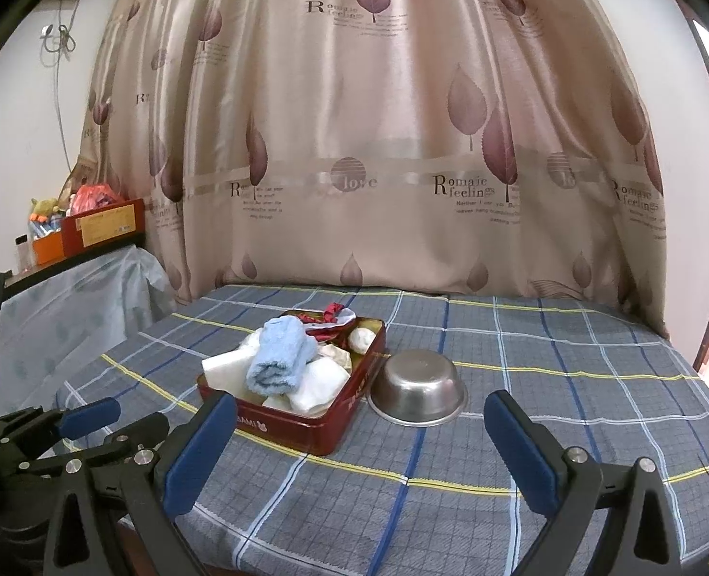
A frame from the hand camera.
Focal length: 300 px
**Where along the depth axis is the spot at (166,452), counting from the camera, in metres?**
0.062 metres.

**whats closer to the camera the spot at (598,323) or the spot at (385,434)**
The spot at (385,434).

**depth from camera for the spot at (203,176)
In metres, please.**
0.690 metres.

